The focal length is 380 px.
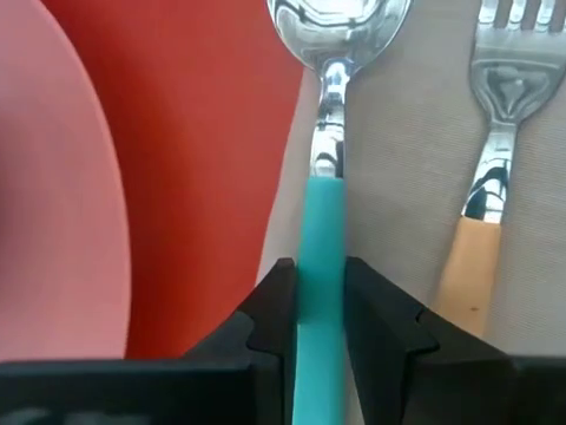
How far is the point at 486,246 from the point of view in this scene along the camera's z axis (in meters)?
0.096

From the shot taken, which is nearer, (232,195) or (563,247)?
(563,247)

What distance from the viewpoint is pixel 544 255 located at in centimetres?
9.4

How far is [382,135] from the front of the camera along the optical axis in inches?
4.21

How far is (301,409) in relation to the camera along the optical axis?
9.7cm

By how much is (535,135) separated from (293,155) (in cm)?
6.5

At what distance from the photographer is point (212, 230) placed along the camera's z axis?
130 mm

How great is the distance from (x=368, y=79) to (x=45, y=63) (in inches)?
4.33

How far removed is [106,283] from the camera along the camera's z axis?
5.09 inches

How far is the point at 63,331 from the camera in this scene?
0.483 ft

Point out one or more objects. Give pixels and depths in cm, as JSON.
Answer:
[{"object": "spoon", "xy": [326, 141], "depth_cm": 10.1}]

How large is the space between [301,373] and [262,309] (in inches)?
1.37

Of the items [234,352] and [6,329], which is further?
[6,329]

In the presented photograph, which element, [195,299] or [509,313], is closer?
[509,313]

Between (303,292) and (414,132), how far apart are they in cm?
5.3

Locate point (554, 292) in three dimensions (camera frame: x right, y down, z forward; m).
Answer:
(0.068, 0.020, 0.093)

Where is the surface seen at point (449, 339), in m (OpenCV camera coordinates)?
(0.027, 0.020, 0.060)

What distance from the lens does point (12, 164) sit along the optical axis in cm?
15.2
